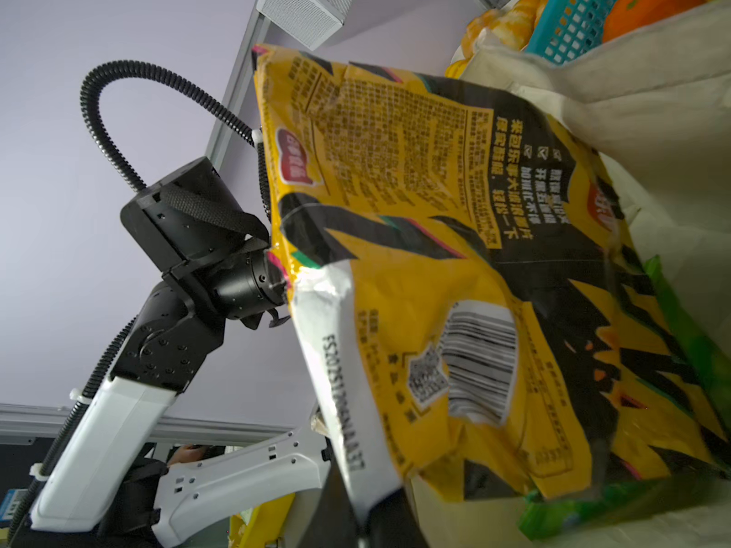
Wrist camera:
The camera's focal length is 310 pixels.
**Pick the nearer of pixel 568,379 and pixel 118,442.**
pixel 568,379

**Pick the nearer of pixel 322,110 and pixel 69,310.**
pixel 322,110

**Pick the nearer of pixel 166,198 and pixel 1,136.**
pixel 166,198

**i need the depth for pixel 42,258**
approx. 19 inches

